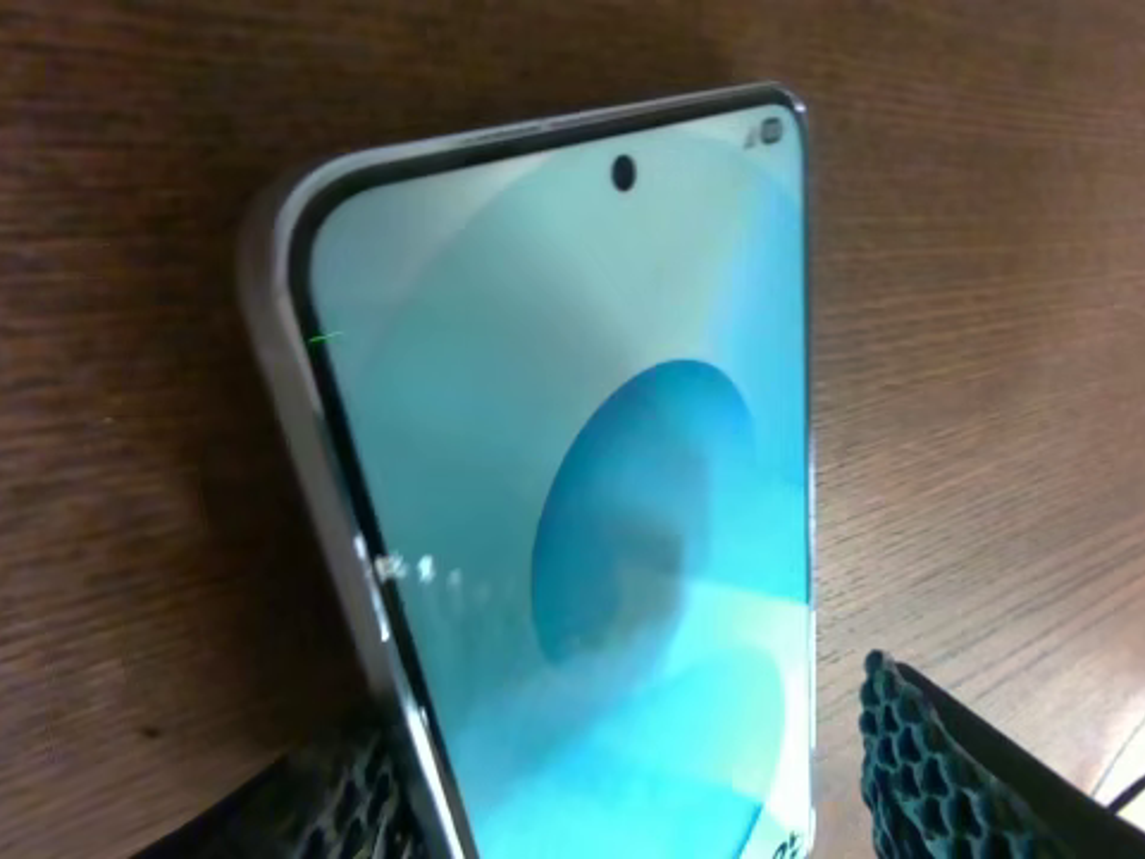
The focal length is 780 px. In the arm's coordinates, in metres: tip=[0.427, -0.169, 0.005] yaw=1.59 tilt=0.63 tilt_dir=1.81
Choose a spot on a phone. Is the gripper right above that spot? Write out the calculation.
Phone: pixel (525, 289)
Where the gripper would land: (635, 691)
Offset right in the picture: about -0.014 m
Offset up in the picture: about 0.051 m
Picture right, in the arm's axes = (cos(yaw), sin(yaw)) = (cos(1.59), sin(1.59)) = (-0.019, 1.000)
Picture up, in the arm's axes = (-sin(yaw), cos(yaw)) = (-1.000, -0.019)
Move = offset right * picture right + offset up * picture up = -0.014 * (-0.019, 1.000) + 0.051 * (-1.000, -0.019) = (-0.051, -0.015) m
Goal = tip + move = (0.427, -0.169) + (-0.051, -0.015) = (0.376, -0.184) m
Length of the move = sqrt((-0.051)^2 + (-0.015)^2) = 0.053 m
Lined up (within 0.02 m)? 0.053 >= 0.02, so no
